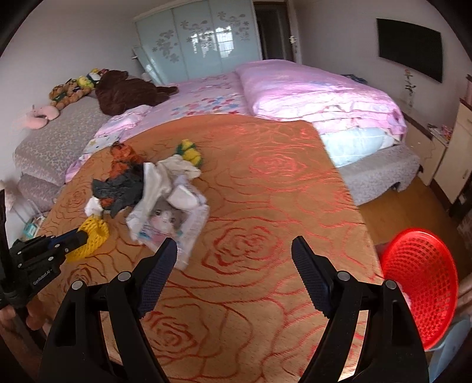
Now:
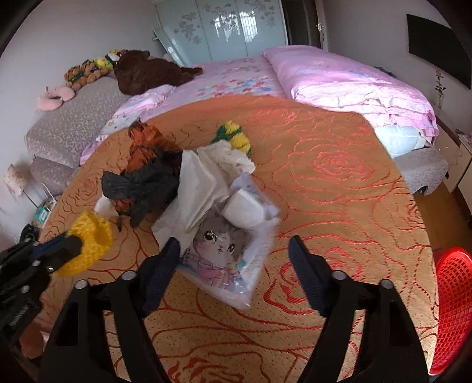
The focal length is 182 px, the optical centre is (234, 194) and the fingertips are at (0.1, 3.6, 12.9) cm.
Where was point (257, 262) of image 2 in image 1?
[192, 234]
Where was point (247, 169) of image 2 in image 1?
[193, 174]
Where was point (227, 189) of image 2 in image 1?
[171, 184]
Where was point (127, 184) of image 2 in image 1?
[108, 187]
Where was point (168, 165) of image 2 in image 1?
[137, 174]
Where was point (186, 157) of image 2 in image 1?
[146, 167]
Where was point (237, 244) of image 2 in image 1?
[176, 219]
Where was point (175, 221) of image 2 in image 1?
[141, 211]
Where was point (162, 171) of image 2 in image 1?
[131, 179]
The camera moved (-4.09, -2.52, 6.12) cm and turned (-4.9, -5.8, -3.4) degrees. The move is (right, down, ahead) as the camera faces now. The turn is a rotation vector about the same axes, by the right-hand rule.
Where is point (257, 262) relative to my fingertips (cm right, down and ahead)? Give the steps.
In image 1: (192, 234)
Lens distortion: small
Without the rotation = (192, 234) rotated by (4.9, 5.8, 3.4) degrees = (210, 215)
Parallax in x = 210 - 257 = -47 px
Pixels from centre = 210 - 234 = -24 px
Depth = (focal length * move right - pixels from centre * move ahead) / parallax = (182 * (-4.09) - (-24) * 6.12) / (-47) = (-744.38 - (-146.88)) / (-47) = -597.5 / (-47) = 12.7 cm
Right of the camera ~ 1.7 cm
Down from the camera ~ 5.0 cm
Offset = (right, down, depth) - fingertips = (1.7, 5.0, 12.7) - (0.1, 3.6, 12.9) = (1.6, 1.4, -0.2) cm
Between the fingers? maybe
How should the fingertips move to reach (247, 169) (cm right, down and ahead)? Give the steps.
In image 1: (193, 174)
Lens distortion: small
Without the rotation = (193, 174) rotated by (4.9, 5.8, 3.4) degrees = (213, 157)
Parallax in x = 213 - 247 = -34 px
Pixels from centre = 213 - 234 = -21 px
Depth = (focal length * move right - pixels from centre * move ahead) / parallax = (182 * (-4.09) - (-21) * 6.12) / (-34) = (-744.38 - (-128.52)) / (-34) = -615.86 / (-34) = 18.1 cm
Right of the camera = (x - centre x) * depth / focal length = (247 - 234) * 18.1 / 182 = 1.3 cm
Down from the camera = (y - centre y) * depth / focal length = (169 - 194) * 18.1 / 182 = -2.5 cm
Offset = (right, down, depth) - fingertips = (1.3, -2.5, 18.1) - (0.1, 3.6, 12.9) = (1.2, -6.1, 5.2) cm
Between the fingers? no
